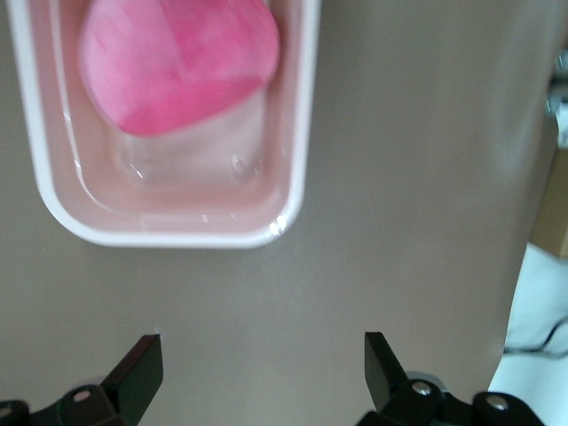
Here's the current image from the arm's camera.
For the surface at [247, 218] versus the surface at [296, 372], closer to the camera is the surface at [247, 218].
Of the surface at [382, 265] and the surface at [322, 91], the more remote from the camera is the surface at [382, 265].
The depth of the surface at [524, 113] is 48.7 centimetres.
Of the surface at [545, 276] and the surface at [37, 78], the camera is farther from the surface at [545, 276].
The direct distance between the surface at [37, 78] and the surface at [296, 372] works out to 52.5 centimetres.
